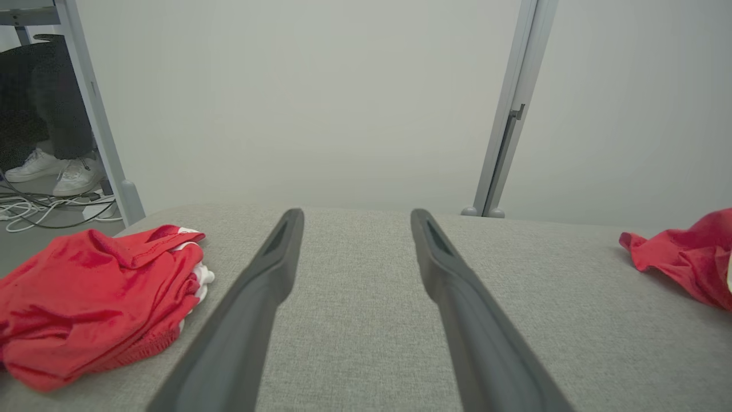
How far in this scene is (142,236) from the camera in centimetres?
31.0

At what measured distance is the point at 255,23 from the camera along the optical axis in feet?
1.878

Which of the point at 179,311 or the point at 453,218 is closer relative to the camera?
the point at 179,311

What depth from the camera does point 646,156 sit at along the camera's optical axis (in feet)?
2.051

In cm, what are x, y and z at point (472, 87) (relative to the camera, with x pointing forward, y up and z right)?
(59.5, 23.9, 22.5)

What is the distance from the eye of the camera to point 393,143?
2.171 ft

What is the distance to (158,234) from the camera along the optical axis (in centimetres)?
32.3

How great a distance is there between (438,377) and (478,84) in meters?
0.573

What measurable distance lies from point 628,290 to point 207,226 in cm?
50.0

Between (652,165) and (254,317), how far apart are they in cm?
90.5

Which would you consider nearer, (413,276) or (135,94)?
(413,276)

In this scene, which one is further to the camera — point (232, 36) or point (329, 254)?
point (232, 36)

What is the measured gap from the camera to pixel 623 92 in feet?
1.879

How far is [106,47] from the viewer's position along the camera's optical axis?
61.2cm

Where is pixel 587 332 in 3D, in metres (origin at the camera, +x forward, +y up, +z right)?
(0.234, -0.115, 0.189)

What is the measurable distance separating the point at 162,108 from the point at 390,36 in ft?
1.866

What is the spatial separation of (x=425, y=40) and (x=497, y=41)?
0.142 m

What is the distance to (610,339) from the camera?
0.749 ft

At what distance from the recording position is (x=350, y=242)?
1.137 feet

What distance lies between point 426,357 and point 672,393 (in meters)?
0.181

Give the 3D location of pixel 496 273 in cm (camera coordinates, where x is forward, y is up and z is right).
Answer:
(30.0, -8.0, 13.9)

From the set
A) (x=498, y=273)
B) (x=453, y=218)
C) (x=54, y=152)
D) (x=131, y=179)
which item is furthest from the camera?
(x=54, y=152)

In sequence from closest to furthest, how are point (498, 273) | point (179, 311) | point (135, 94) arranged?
point (179, 311), point (498, 273), point (135, 94)
